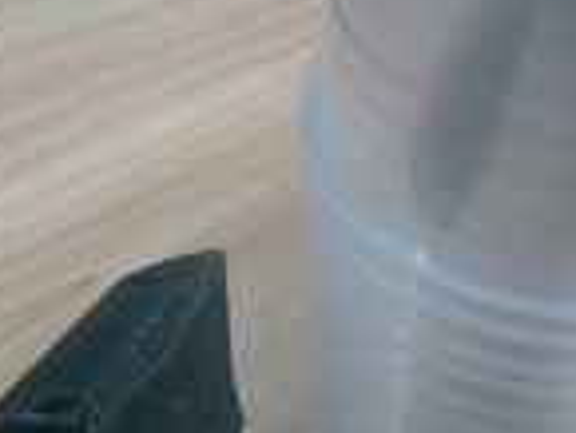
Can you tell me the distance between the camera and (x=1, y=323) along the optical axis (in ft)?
0.71

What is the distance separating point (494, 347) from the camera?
102mm

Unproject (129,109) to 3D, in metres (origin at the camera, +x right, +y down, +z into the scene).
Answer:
(-0.046, -0.032, 0.277)

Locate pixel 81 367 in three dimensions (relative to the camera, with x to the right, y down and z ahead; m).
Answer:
(-0.018, 0.013, 0.079)

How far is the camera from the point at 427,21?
88 millimetres

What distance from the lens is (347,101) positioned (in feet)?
0.34

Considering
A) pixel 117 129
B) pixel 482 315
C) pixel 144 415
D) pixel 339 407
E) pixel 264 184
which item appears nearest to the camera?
pixel 144 415

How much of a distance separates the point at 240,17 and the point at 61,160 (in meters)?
0.09

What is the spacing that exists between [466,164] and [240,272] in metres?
0.14

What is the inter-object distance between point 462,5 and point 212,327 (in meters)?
0.04

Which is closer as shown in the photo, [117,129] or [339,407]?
[339,407]

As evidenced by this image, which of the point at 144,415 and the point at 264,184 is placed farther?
the point at 264,184

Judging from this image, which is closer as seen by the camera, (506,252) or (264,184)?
(506,252)

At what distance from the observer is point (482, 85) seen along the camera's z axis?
8.7cm

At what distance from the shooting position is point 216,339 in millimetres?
98

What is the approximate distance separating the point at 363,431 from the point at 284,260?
0.10 meters

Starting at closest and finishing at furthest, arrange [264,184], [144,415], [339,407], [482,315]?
[144,415] → [482,315] → [339,407] → [264,184]

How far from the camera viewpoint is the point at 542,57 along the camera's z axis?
8.3 cm

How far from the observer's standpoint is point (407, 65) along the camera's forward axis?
0.304ft

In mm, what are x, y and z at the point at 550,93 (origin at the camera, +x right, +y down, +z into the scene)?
(26, -12, 85)

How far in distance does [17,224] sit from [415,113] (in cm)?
17.1

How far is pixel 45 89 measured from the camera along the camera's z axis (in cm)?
28.7
